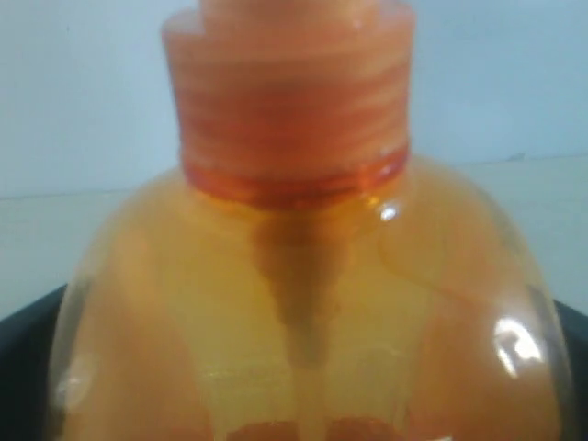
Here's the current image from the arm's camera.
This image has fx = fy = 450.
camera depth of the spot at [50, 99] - 494 mm
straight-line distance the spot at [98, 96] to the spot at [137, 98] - 41 mm
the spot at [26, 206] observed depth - 528 mm
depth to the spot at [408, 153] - 536 mm
